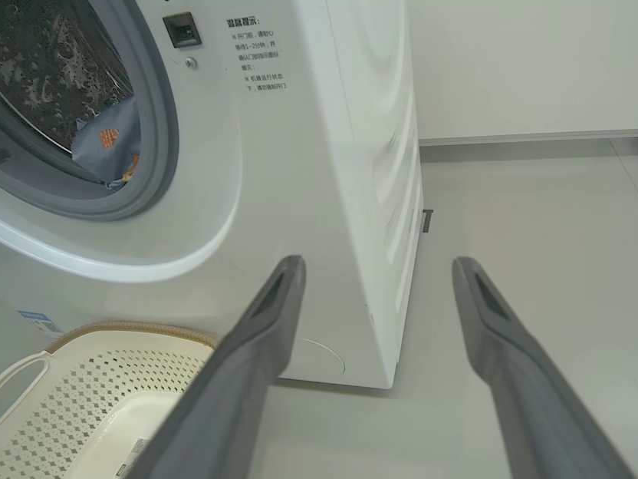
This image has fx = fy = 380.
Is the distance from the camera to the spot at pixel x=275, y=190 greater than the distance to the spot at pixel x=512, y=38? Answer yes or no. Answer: no
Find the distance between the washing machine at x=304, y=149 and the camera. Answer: 27.9 cm
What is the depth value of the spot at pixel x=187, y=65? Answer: 28.1 cm
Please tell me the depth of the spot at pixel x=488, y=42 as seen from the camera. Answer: 72.0 cm
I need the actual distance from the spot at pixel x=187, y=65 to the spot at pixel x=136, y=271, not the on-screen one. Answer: 27.4 cm
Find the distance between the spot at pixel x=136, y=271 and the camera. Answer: 46.6 cm
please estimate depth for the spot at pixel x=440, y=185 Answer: 87.9 cm
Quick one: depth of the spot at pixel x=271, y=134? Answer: 27.8 cm
